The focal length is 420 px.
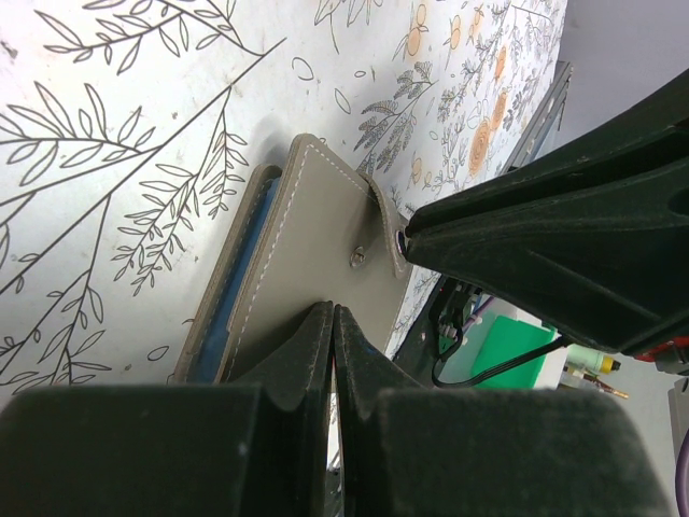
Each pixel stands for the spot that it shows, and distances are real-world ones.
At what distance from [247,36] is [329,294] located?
0.084 metres

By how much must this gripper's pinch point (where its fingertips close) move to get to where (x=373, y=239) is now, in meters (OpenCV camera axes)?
(0.016, -0.027, 0.016)

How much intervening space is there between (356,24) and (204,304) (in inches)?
4.08

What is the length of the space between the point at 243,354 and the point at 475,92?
0.727 feet

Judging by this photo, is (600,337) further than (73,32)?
Yes

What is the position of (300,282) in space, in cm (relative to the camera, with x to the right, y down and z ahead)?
(-1.1, 0.6, 13.1)

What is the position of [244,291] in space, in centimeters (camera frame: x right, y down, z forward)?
(-2.4, 0.8, 11.2)

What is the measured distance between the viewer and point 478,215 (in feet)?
0.456

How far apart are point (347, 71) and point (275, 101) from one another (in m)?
0.037

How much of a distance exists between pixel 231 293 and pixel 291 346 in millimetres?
32

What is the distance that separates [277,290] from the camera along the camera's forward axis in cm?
12.2

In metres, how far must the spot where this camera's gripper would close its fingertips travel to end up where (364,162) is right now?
0.063

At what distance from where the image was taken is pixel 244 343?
4.56 inches

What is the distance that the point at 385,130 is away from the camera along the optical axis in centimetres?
17.8

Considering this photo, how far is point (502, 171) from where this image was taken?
15.06 inches

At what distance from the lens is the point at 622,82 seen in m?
0.490

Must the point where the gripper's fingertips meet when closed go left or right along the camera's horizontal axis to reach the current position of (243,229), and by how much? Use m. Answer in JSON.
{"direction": "left", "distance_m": 0.025}

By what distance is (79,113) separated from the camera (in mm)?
78

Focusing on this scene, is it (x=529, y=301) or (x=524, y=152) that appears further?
(x=524, y=152)

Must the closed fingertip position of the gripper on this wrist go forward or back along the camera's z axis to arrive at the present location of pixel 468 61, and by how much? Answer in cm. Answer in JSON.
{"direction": "forward", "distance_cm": 8.5}

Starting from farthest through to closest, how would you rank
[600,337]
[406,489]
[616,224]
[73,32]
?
[600,337] → [616,224] → [73,32] → [406,489]

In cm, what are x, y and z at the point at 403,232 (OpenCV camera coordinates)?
(2.6, -1.2, 16.4)

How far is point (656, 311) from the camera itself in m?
0.130

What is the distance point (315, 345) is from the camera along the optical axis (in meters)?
0.101

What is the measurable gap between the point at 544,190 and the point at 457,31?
0.384ft

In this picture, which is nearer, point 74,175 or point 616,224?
point 74,175

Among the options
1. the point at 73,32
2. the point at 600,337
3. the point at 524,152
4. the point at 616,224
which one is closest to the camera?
the point at 73,32
